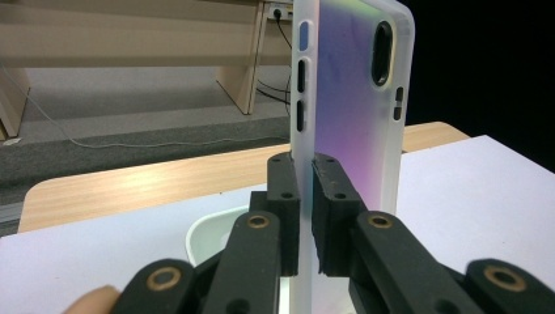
Prompt: From where this photo was taken, how far away is the surface at x=460, y=211, in centimeters?
Response: 39.3 centimetres

Prompt: Estimate the distance from the camera to the surface at x=54, y=50. In centimeters, please.
Response: 113.0 centimetres

Prompt: Distance from camera to the surface at x=156, y=76 minus distance to the surface at x=185, y=179: what is it, in centimeters?
Response: 161.8 centimetres

